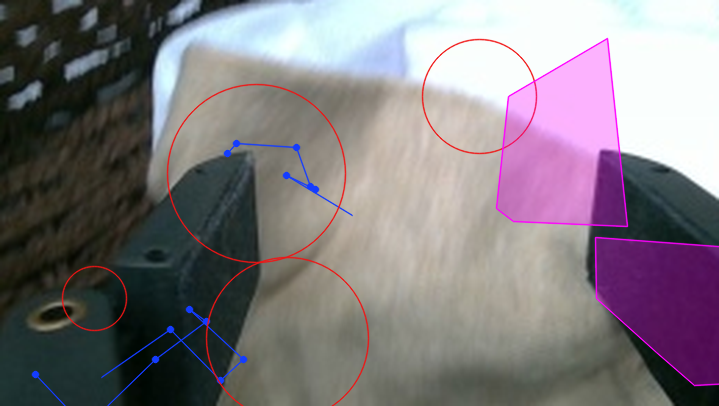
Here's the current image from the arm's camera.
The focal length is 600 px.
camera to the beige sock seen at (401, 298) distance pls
127 mm

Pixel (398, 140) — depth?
132 mm

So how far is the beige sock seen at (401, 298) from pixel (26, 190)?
107 mm

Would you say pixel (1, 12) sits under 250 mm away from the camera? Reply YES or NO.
YES

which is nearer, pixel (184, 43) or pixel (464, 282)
pixel (464, 282)

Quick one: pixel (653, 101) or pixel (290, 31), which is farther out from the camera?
pixel (290, 31)

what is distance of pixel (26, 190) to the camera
163 mm

